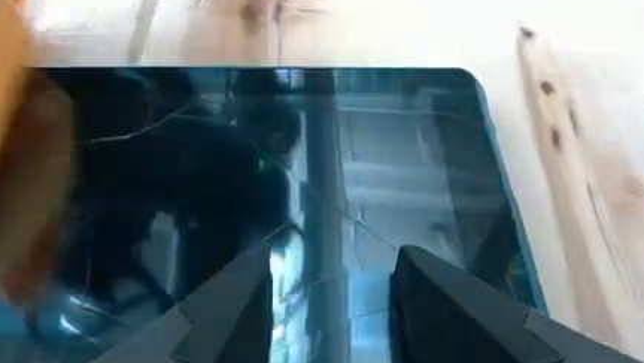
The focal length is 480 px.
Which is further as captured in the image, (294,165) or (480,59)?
(480,59)

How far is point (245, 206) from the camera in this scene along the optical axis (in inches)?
5.04

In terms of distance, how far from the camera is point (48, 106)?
141 mm

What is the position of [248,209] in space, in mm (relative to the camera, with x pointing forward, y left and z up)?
(128, 20, -8)

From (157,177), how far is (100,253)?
0.03m

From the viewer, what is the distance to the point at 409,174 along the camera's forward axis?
136mm

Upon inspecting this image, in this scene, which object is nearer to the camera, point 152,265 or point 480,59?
point 152,265

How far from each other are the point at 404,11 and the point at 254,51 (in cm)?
5.7

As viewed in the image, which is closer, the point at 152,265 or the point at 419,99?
the point at 152,265

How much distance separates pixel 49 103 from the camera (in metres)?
0.14

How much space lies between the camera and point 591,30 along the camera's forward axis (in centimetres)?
17.6

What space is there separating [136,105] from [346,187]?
69 mm

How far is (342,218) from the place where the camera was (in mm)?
128

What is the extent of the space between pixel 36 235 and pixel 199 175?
4.5 cm

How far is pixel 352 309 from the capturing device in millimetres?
115

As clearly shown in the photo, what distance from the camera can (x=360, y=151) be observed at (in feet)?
0.46

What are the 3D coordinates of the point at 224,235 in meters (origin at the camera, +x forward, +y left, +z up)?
(0.123, 0.025, -0.014)

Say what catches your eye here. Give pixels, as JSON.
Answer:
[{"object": "flat dark glass-faced tablet", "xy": [300, 196]}]
